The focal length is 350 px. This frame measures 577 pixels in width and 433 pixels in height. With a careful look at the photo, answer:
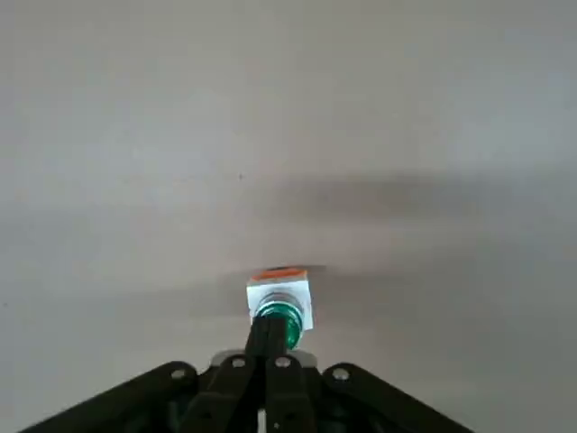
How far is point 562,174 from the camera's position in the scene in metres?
0.23

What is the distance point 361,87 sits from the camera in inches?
8.98

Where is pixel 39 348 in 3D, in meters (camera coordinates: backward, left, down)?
(-0.251, 0.182, 0.092)

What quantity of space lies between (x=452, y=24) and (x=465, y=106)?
0.172ft

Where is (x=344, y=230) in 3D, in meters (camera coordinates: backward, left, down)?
(-0.240, -0.038, 0.006)

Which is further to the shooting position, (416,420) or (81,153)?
(81,153)

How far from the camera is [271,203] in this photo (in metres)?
0.24

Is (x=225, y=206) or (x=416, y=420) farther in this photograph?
(x=225, y=206)

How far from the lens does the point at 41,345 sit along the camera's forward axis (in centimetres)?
25.1

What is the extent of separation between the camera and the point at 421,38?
0.735ft

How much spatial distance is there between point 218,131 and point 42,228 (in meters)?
0.14

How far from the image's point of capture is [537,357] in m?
0.25

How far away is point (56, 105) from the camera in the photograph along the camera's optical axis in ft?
0.75

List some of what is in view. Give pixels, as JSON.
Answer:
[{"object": "green switch", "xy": [281, 311]}]

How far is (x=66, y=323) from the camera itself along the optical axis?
9.80 inches

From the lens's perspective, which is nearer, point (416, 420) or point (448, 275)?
point (416, 420)

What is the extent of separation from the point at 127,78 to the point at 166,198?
82mm
